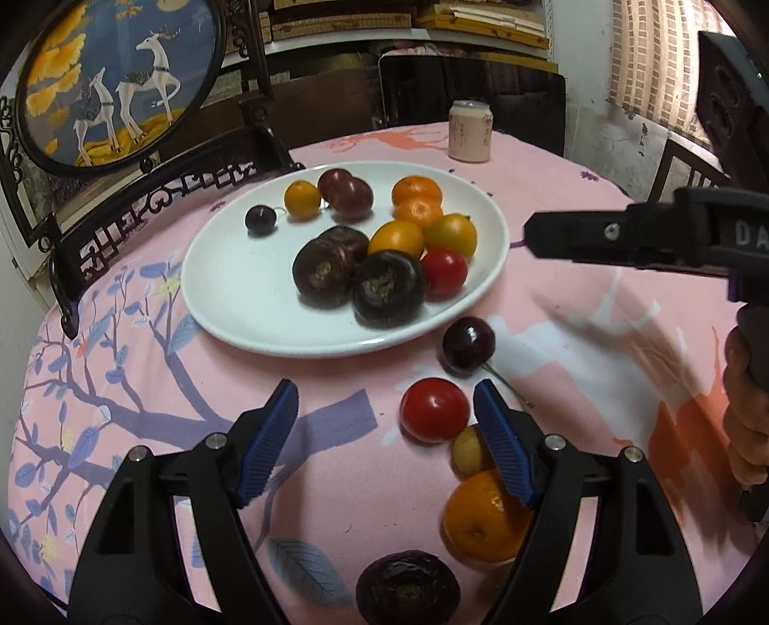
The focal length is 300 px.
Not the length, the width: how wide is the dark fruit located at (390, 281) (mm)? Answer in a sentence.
A gripper closing on the dark fruit located at (390, 281) needs an opening of about 41 mm.
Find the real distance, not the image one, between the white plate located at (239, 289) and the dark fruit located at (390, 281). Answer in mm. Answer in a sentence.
A string stretched from the white plate located at (239, 289) to the dark fruit located at (390, 281) would measure 121 mm.
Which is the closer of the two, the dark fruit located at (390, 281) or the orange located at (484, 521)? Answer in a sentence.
Looking at the dark fruit located at (390, 281) and the orange located at (484, 521), the camera sits closer to the orange.
